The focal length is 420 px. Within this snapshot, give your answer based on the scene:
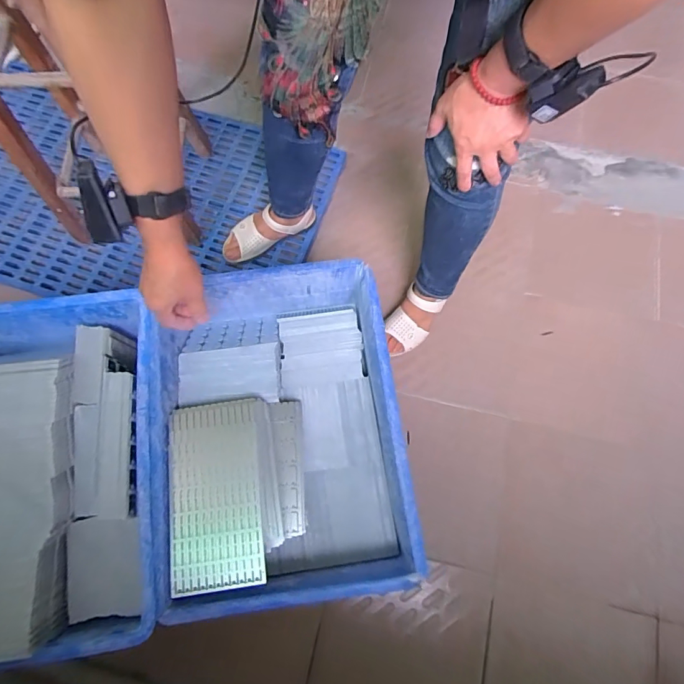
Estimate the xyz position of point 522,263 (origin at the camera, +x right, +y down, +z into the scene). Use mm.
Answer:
(446, -194, 1038)

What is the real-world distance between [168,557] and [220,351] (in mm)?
307

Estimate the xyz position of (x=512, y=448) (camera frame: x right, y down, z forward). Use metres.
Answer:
(0.385, 0.239, 0.948)

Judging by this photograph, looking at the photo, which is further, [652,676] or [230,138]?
[230,138]

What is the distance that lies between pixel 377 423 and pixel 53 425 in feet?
1.539

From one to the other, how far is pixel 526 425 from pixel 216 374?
69.6 centimetres

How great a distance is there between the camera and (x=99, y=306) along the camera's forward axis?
2.165 feet

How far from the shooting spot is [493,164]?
0.524 meters

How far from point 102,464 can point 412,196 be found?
96.0cm

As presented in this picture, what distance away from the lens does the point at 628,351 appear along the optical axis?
0.977 meters

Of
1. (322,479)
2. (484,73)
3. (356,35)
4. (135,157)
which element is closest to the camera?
(135,157)

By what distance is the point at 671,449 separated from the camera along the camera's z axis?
898 mm

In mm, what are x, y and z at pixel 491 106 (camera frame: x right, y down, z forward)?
(164, -258, 461)

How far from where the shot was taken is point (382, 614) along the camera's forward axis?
0.799 meters

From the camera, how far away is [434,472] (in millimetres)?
904

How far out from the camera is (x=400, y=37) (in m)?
1.190

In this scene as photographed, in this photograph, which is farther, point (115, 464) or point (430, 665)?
point (430, 665)

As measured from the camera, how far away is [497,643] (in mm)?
807

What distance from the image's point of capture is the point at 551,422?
0.966 meters

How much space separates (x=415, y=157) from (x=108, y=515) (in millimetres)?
1093

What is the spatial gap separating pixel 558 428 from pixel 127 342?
0.917 metres

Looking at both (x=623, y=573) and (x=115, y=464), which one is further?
(x=623, y=573)

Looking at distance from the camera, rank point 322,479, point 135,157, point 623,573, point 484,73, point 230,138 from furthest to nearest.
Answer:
1. point 230,138
2. point 623,573
3. point 322,479
4. point 484,73
5. point 135,157
